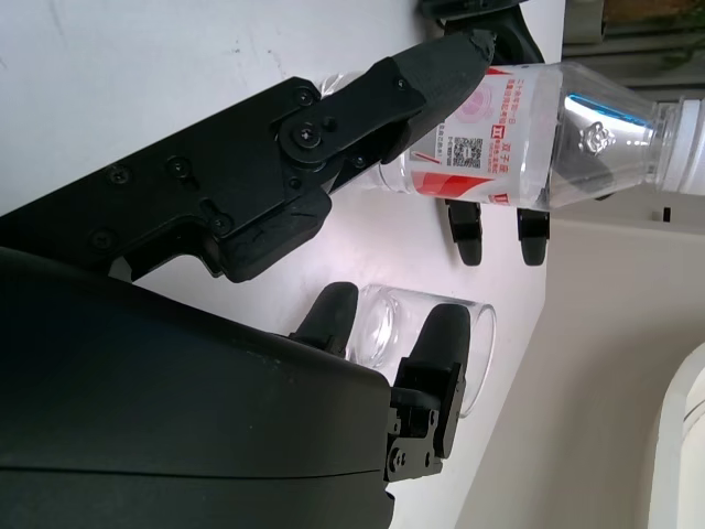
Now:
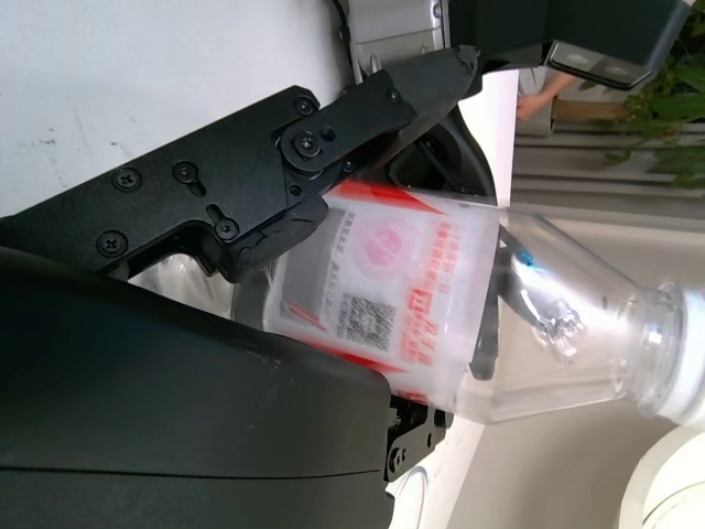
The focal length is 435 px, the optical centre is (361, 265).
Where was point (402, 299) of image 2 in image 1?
[486, 132]
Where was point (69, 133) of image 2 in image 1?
[245, 46]
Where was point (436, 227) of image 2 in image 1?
[505, 83]
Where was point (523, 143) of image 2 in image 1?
[571, 54]
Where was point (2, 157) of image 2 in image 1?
[215, 63]
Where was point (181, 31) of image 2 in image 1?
out of view
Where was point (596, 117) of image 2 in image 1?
[655, 15]
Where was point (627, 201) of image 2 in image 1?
hidden
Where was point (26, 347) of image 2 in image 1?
on the gripper
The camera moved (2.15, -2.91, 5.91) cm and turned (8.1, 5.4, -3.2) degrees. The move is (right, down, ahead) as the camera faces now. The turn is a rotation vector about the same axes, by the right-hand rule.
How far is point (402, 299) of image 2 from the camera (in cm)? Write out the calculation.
Match in image 1: (486, 132)
Lens distortion: small
Corrected for the turn = (486, 132) rotated by (-8.1, -5.4, 3.2) degrees = (445, 205)
Parallax in y = 205 − 299 = -94 px
Pixels from centre = 205 − 265 = -60 px
Depth = (focal length × move down − pixels from centre × move ahead) / parallax = (435 × (-2.91) − (-60) × 5.91) / (-94) = (-1265.85 − (-354.6)) / (-94) = -911.25 / (-94) = 9.7 cm
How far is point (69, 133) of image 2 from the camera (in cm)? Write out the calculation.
Match in image 1: (245, 46)
Lens distortion: small
Corrected for the turn = (245, 46) rotated by (-8.1, -5.4, 3.2) degrees = (219, 107)
Parallax in x = 219 − 69 = 150 px
Pixels from centre = 219 − 361 = -142 px
Depth = (focal length × move right − pixels from centre × move ahead) / parallax = (435 × 2.15 − (-142) × 5.91) / 150 = (935.25 − (-839.22)) / 150 = 1774.47 / 150 = 11.8 cm
